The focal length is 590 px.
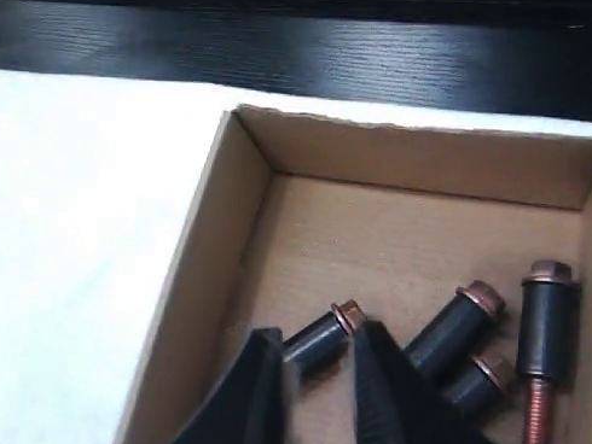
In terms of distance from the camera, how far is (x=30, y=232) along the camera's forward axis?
1.057ft

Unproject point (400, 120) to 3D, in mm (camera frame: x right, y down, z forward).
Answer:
(52, -51, 292)

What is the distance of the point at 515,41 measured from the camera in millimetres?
295

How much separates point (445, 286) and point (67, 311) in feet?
0.59

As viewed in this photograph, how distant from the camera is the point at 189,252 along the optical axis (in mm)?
234

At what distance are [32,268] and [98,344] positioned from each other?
0.06 m

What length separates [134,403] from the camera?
209 mm

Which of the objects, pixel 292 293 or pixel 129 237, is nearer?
pixel 292 293

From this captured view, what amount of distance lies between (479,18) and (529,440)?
0.674 feet

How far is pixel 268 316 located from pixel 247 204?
0.05m

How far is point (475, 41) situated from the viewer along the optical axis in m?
0.30

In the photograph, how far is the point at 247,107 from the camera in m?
0.24

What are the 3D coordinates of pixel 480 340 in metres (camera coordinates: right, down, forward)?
(0.072, 0.047, 0.231)

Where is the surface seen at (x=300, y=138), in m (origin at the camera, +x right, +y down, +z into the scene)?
(0.002, -0.036, 0.250)

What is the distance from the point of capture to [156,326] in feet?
0.72

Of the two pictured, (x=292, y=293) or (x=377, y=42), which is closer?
(x=292, y=293)

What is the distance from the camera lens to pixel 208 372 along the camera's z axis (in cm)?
24.9

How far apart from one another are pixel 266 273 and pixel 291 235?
0.070ft

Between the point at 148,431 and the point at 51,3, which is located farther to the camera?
the point at 51,3

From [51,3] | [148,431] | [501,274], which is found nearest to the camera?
[148,431]

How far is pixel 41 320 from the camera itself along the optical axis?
11.68 inches

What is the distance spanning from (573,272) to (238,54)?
211 millimetres

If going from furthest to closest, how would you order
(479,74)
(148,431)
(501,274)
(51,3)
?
(51,3) > (479,74) > (501,274) > (148,431)
